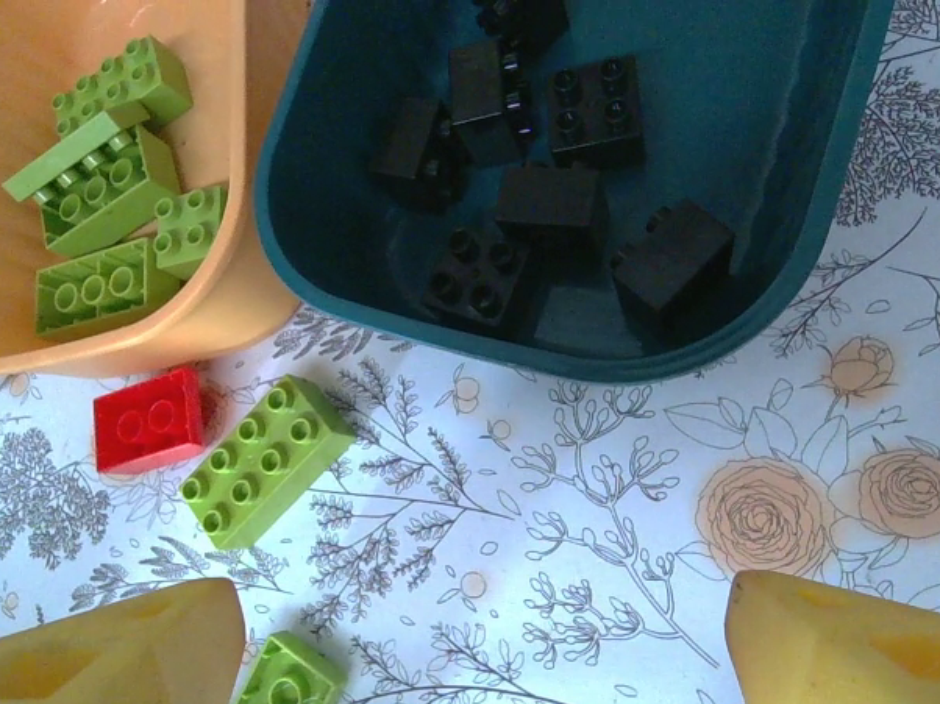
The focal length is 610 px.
Between the orange container located at (33, 46) and the lime oblong brick located at (100, 292), which object is the farther one from the gripper's fingertips?
A) the orange container B) the lime oblong brick
Answer: A)
which way sideways does the lime-green lego located at (294, 433) need to go in the picture to line up with the gripper?
A) right B) left
Answer: A)
To get the lime-green lego located at (294, 433) onto the orange container located at (33, 46), is the required image direction down or up?
A) up B) down
Answer: A)
